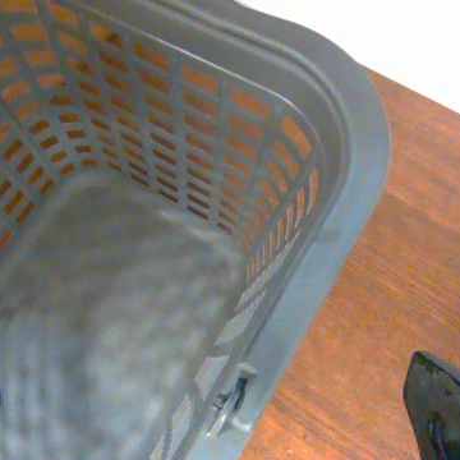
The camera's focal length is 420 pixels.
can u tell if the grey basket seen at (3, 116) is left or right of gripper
left
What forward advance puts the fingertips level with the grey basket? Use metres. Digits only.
0.286
